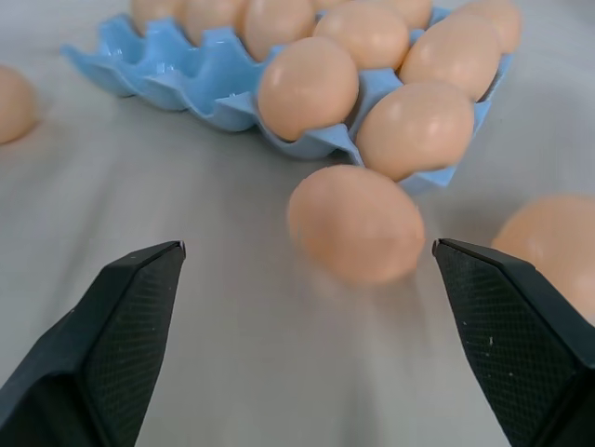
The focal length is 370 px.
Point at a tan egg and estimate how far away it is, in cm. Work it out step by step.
Location: (309, 88)
Edges: (257, 105), (355, 67)
Size in pixels = √((355 - 257)² + (105 - 67)²) = 105 px
Actual size ≈ 4.9 cm
Depth = focal length × actual size / size in pixels = 370 × 4.9 / 105 = 17.3 cm
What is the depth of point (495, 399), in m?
0.073
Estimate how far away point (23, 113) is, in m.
0.211
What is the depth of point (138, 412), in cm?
7.0
